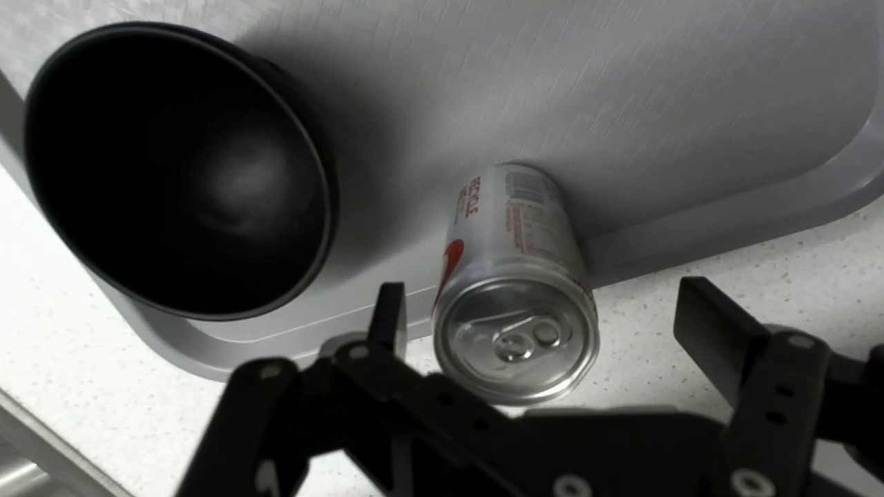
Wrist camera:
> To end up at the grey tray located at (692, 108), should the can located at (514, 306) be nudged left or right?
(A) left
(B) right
B
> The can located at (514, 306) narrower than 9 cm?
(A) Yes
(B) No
A
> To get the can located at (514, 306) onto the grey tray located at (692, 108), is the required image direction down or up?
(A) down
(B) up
B
